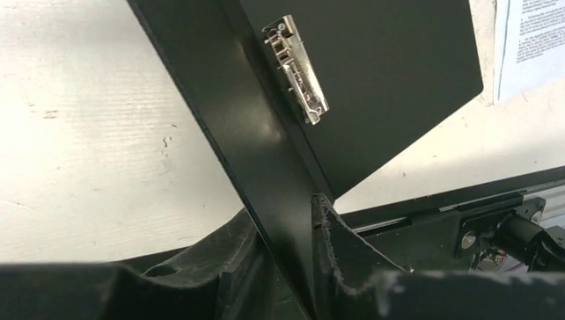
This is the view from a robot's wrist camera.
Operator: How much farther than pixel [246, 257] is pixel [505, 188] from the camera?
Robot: 47.4cm
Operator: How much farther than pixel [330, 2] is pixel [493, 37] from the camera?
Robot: 10.2cm
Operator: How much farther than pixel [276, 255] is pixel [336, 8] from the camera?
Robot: 22.9cm
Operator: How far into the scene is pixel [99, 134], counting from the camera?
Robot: 30.4cm
